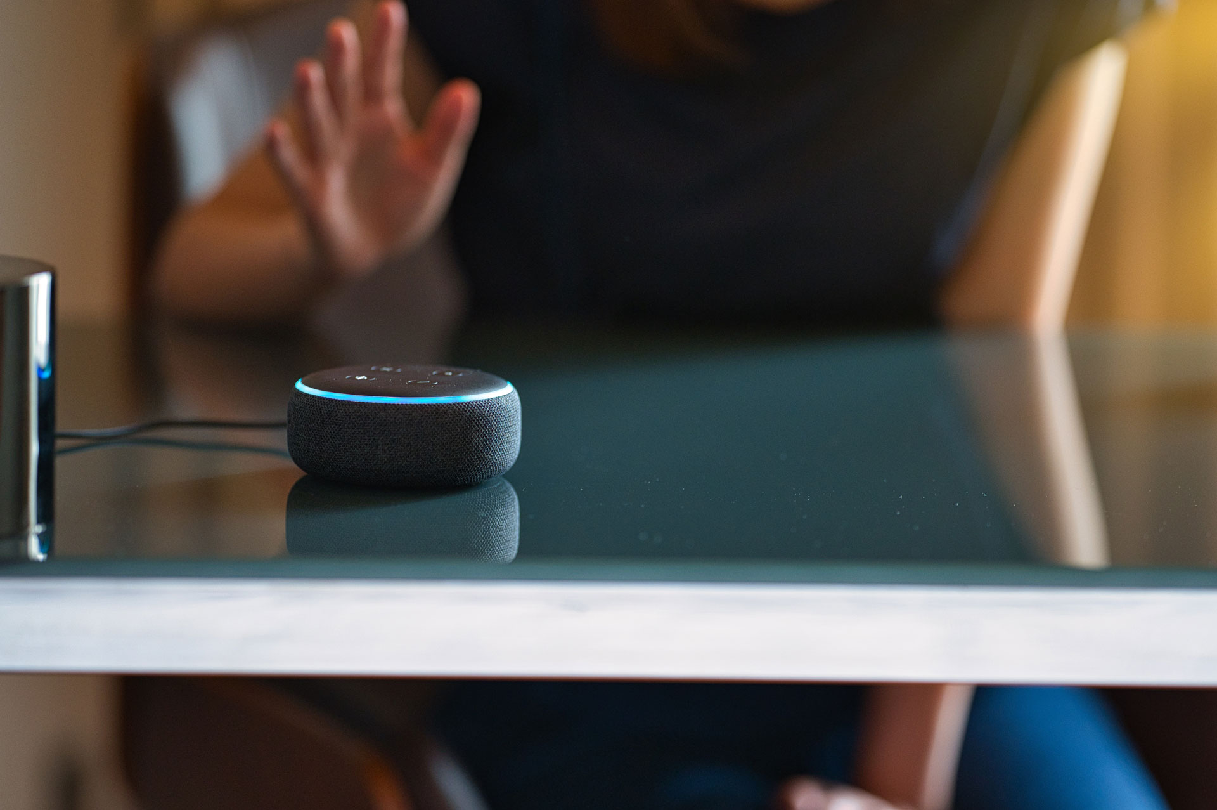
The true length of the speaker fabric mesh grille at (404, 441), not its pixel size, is 99 mm.
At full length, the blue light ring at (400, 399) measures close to 92 mm.
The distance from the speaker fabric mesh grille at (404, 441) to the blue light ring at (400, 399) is 18 mm.
